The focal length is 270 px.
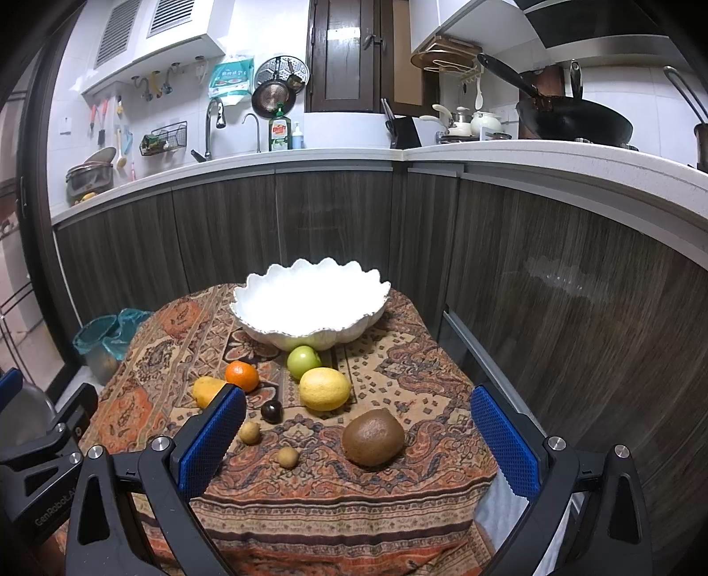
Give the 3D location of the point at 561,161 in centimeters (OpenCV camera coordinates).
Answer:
(24.5, -17.2, 22.7)

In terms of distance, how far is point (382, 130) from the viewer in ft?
4.036

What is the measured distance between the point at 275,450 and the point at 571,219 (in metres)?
0.449

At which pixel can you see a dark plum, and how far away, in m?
(271, 410), 0.296 m

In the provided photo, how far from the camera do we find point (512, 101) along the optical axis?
828 mm

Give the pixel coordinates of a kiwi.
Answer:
(373, 437)

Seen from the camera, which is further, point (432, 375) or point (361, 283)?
point (361, 283)

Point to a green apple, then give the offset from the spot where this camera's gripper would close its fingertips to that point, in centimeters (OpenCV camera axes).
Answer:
(303, 361), offset (-7.3, 3.9, 22.3)

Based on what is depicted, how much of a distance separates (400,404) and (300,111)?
143.8 cm

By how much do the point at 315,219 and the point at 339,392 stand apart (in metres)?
0.723

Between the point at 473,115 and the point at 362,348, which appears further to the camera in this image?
the point at 473,115

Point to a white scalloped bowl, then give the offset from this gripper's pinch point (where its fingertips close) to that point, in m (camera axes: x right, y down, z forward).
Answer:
(309, 305), offset (-0.101, -0.035, 0.425)

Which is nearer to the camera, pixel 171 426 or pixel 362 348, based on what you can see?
pixel 171 426

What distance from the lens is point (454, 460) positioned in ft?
0.819

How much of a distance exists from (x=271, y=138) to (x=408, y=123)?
0.682 m

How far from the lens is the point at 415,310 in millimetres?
543

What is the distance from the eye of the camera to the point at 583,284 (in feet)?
0.811

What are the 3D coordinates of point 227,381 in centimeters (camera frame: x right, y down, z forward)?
(-17.3, 10.1, 32.2)

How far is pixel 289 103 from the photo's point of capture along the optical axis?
42.81 inches

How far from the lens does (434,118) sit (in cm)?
110.3

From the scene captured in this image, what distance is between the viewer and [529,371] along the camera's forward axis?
1.173 ft

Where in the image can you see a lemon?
(324, 389)
